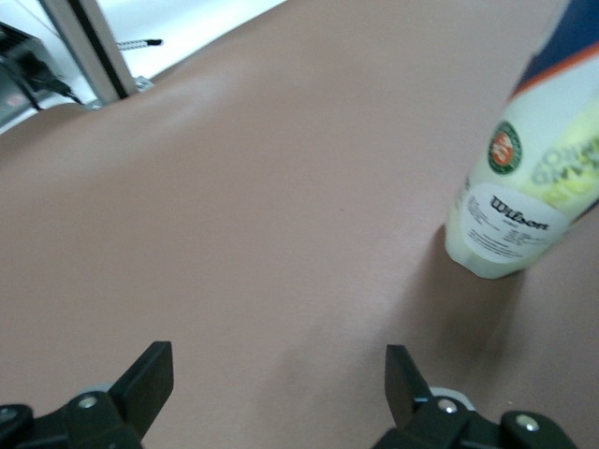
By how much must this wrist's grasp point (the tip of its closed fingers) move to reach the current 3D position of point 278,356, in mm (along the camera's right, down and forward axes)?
(-7, 30, 97)

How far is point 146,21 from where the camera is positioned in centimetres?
50.7

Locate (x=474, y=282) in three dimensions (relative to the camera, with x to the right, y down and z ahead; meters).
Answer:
(0.137, 0.043, 0.287)

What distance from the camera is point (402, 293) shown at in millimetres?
285

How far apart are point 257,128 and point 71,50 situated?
0.189 metres

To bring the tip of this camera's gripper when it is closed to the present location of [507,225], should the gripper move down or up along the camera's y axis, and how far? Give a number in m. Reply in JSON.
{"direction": "up", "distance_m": 0.064}

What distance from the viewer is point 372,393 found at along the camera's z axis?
24.6 centimetres

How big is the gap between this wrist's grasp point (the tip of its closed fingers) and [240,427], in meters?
0.105

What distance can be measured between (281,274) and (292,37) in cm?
34.3

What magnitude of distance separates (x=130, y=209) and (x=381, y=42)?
1.209 feet

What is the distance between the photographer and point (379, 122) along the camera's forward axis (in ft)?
1.276

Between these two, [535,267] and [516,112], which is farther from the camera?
[535,267]

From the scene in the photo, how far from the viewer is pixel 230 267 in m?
0.301

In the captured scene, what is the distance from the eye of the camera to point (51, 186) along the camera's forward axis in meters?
0.350

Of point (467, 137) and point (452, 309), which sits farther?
point (467, 137)

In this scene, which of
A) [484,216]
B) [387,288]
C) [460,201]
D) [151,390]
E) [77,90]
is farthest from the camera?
[77,90]

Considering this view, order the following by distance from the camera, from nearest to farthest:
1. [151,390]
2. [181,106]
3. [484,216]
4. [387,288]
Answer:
[151,390] → [484,216] → [387,288] → [181,106]

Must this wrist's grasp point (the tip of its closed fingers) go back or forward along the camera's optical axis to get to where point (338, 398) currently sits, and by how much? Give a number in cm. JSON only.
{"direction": "forward", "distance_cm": 8.1}

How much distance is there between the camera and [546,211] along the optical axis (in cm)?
20.7

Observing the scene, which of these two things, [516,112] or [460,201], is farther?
[460,201]

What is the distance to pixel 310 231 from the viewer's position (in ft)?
1.045

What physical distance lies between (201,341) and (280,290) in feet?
0.230

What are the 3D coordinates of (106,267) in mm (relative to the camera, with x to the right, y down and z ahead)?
(-165, 33, 304)

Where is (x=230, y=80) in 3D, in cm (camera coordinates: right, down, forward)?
(-8.6, -17.7, 43.2)

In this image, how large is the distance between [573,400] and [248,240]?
26.1 cm

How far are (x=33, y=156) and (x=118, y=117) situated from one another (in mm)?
93

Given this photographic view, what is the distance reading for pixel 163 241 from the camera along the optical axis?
1.036ft
